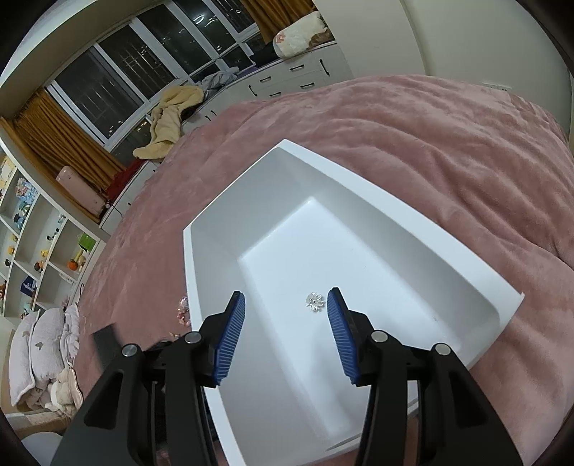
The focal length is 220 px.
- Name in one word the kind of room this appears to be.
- Bedroom
- From this vantage point, how far off is the pink plush bed at pixel (413, 136) in millimeters?
- About 255 mm.
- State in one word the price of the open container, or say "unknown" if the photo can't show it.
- Unknown
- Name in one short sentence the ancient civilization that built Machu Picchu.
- The Inca built Machu Picchu.
- the tray at pixel (431, 229) further than 44 mm from cam
Return a boolean.
- True
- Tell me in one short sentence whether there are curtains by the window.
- Yes, there are curtains by the window.
